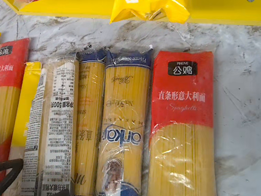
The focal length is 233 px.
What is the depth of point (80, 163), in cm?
33.3
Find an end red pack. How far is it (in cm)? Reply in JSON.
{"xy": [181, 145], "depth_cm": 29.7}
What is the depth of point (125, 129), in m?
0.329
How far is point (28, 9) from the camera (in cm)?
52.1
